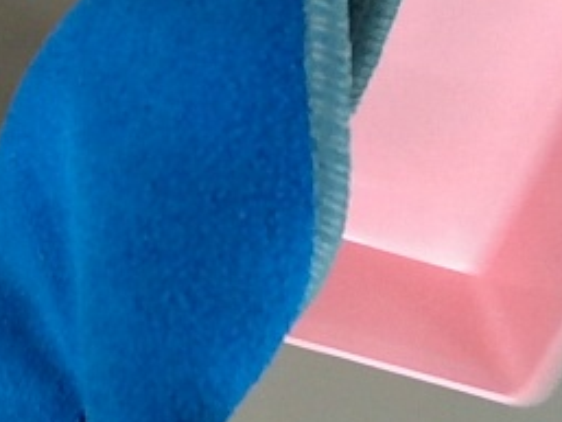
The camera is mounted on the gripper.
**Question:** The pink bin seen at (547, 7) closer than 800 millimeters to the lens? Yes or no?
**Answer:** Yes

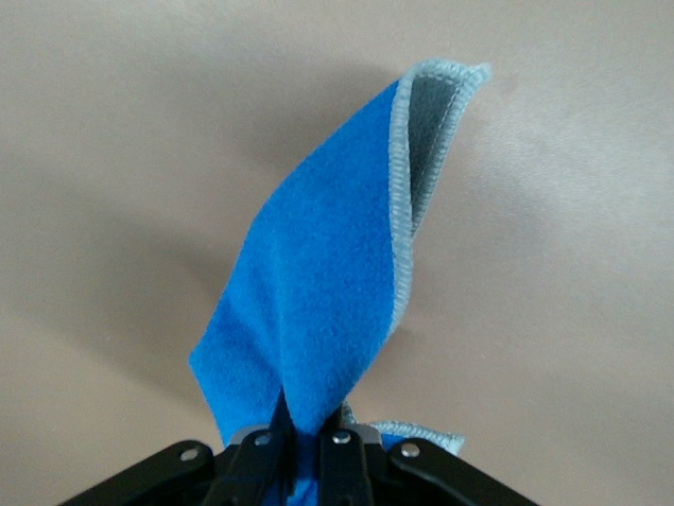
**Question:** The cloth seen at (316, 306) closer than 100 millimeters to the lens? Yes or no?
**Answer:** No

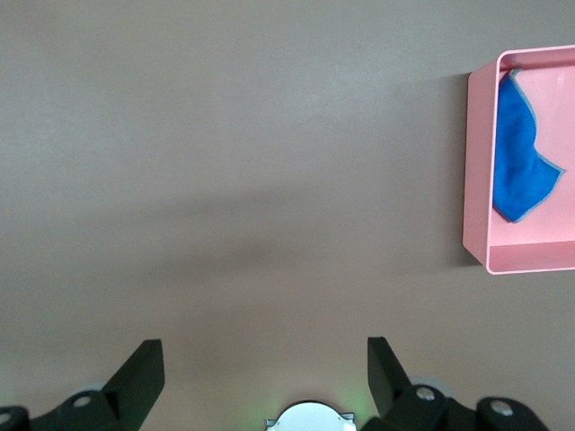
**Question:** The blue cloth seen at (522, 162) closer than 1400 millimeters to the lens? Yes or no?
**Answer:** Yes

